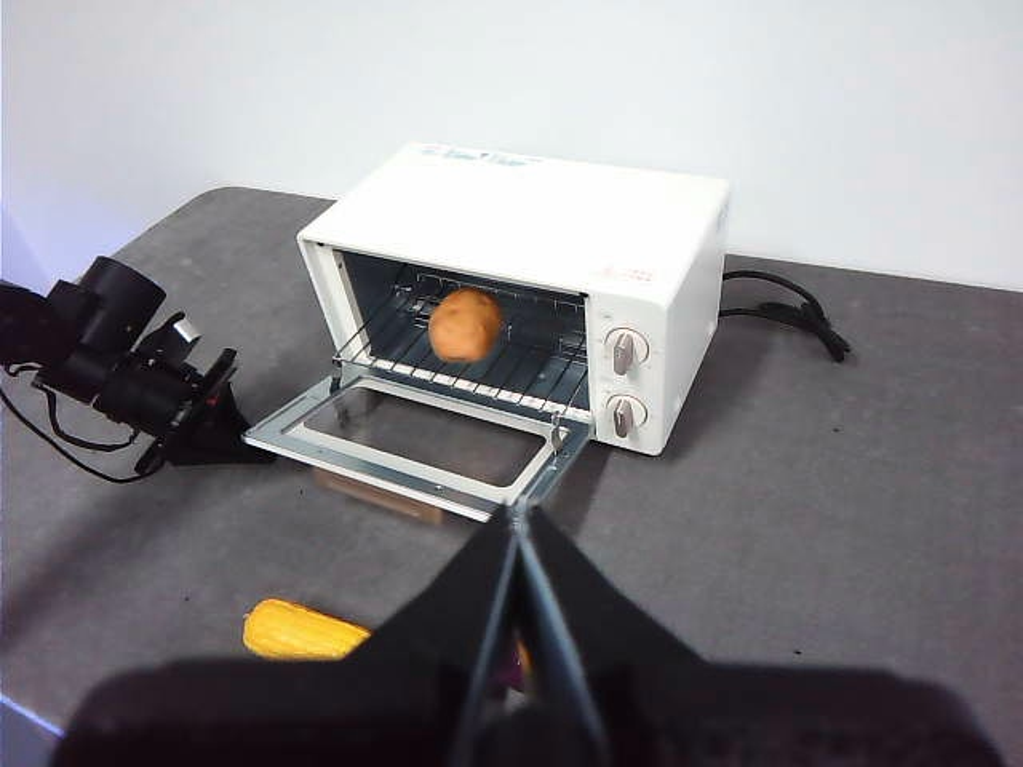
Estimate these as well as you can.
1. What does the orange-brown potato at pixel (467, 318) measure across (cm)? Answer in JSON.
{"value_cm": 6.8}
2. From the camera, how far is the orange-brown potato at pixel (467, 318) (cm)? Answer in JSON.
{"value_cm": 67.3}
